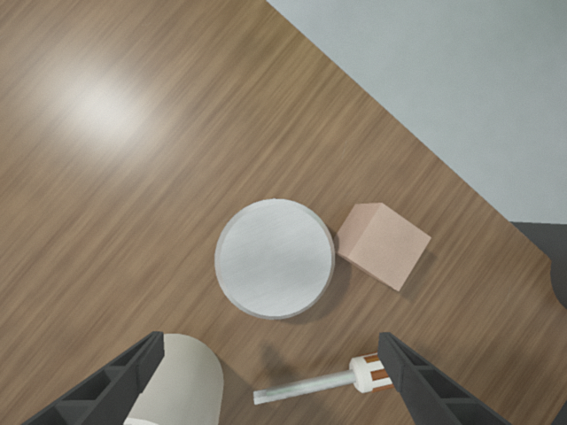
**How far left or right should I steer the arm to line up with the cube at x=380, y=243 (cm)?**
7.3 right

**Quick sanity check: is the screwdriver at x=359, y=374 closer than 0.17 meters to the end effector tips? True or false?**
True.

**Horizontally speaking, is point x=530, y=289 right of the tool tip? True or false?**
True.

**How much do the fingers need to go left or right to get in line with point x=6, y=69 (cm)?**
19.1 left

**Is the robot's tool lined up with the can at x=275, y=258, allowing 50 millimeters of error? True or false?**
True.

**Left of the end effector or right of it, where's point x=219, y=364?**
left

